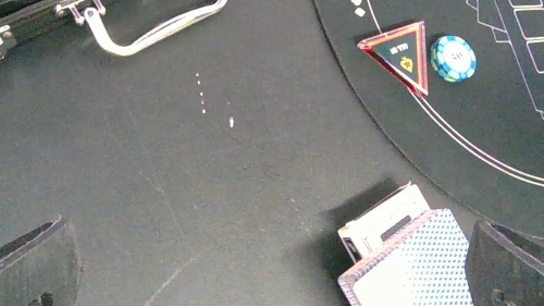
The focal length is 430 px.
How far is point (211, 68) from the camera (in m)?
0.305
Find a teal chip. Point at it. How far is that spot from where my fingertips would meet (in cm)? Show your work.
Where the fingertips would meet: pixel (272, 247), depth ≈ 9.6 cm
Teal chip: pixel (454, 58), depth ≈ 36.5 cm
Forward = object depth - fingertip depth = 36.5 - 9.6 = 26.9 cm
Right of the fingertips ≈ 15.7 cm
Down from the fingertips ≈ -6.9 cm
Distance = sqrt(forward^2 + right^2 + down^2) = sqrt(26.9^2 + 15.7^2 + (-6.9)^2) = 31.9 cm
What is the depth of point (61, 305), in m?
0.088
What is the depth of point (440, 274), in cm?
26.9
